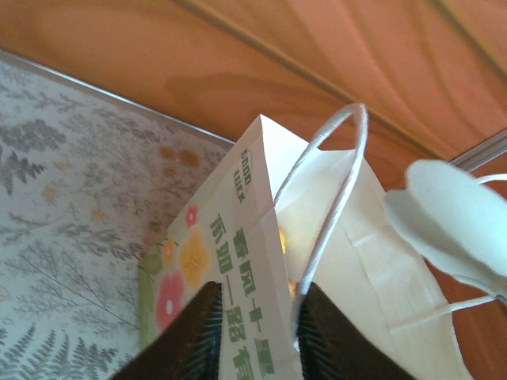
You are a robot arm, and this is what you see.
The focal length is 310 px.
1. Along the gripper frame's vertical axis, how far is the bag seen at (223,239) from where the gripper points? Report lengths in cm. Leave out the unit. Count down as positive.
5.2
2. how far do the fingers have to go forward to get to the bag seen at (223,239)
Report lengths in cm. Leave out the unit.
10.2
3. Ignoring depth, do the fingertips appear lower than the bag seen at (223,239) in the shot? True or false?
True
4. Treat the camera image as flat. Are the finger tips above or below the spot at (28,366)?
Above
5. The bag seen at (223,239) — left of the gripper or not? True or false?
True
